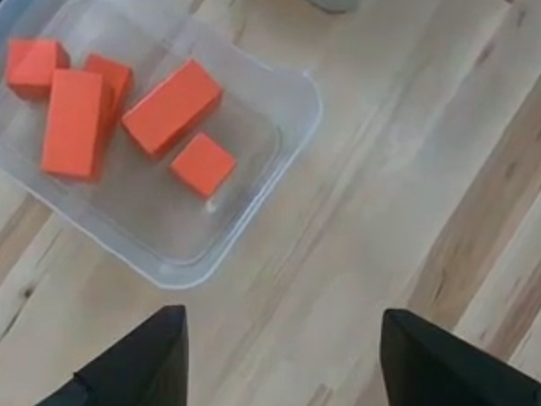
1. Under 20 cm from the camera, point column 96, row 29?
nope
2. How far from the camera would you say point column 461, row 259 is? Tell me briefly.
About 40.1 cm from the camera.
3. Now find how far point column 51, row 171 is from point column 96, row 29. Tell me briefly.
Roughly 10.3 cm in a straight line.
